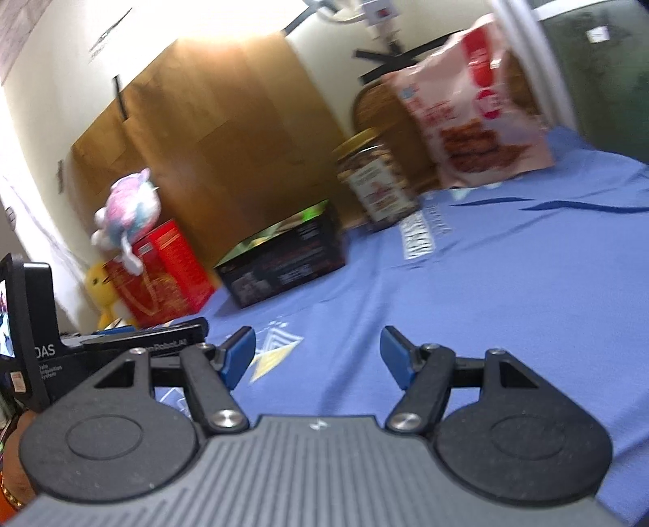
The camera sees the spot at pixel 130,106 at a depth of 0.553 m.
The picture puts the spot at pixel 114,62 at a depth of 0.502 m.
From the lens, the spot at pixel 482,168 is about 0.400 m away.
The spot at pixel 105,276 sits 0.634 m from the camera.
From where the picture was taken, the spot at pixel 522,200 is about 0.308 m away.
